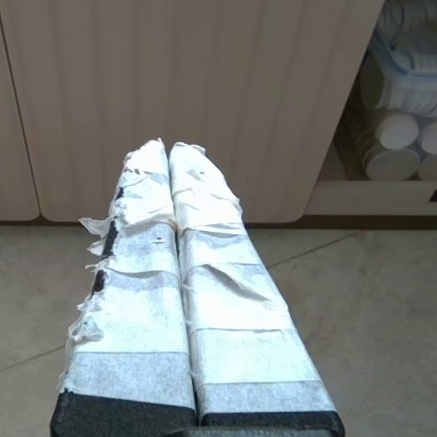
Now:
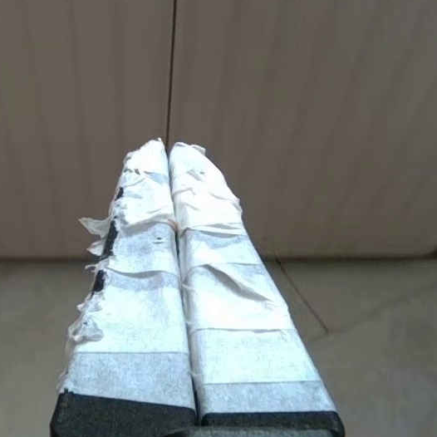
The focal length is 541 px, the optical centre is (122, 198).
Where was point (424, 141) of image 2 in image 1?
[255, 105]
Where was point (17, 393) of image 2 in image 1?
out of view
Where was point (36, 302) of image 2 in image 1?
out of view
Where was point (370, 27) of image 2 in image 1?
out of view
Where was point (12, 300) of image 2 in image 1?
out of view
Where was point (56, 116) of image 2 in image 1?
out of view
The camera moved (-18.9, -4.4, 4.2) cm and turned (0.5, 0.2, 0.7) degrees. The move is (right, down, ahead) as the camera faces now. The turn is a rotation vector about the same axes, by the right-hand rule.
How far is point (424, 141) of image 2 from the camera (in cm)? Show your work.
In image 1: (255, 105)
Lens distortion: small
Without the rotation = (255, 105) rotated by (-0.5, -0.2, -0.7) degrees = (252, 108)
Shift in x = 252 - 424 = -172 px
Pixels from centre = 252 - 122 = 130 px
Depth = (focal length × move right - pixels from centre × move ahead) / shift = (541 × (-18.9) - 130 × 4.2) / (-172) = (-10224.9 - 546) / (-172) = -10770.9 / (-172) = 62.6 cm
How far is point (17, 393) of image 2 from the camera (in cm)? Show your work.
In image 1: out of view, so can't triangulate
Estimated depth ≈ 74.2 cm
